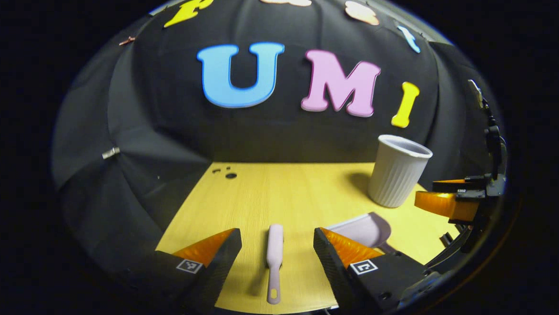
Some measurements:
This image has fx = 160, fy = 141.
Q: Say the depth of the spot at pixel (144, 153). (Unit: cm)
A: I'd say 47.9 centimetres.
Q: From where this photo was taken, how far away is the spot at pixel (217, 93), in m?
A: That's 0.517 metres.
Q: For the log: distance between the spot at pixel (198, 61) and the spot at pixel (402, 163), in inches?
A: Just about 32.3 inches.
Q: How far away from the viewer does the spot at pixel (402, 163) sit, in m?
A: Close to 0.343 metres.
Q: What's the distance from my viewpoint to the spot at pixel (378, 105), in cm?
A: 56.8 centimetres or so.
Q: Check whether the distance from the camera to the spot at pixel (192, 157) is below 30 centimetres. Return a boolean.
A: False
